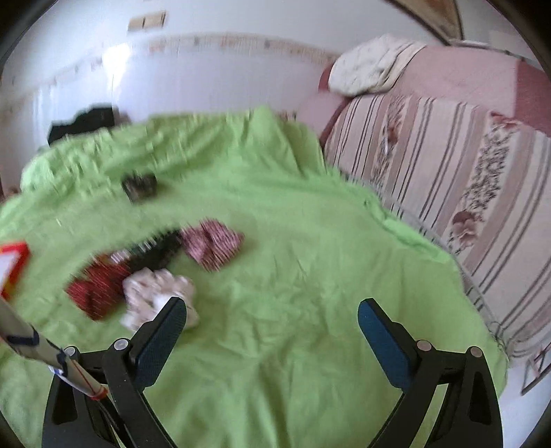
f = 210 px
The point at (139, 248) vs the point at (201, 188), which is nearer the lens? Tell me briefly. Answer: The point at (139, 248), I think.
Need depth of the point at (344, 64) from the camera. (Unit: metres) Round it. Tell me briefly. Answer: About 0.52 metres from the camera.
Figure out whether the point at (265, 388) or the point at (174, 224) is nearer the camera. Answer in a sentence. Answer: The point at (265, 388) is nearer the lens.
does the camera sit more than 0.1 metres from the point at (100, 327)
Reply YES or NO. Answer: YES
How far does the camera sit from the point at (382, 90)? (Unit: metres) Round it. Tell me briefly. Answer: Roughly 0.44 metres from the viewpoint.
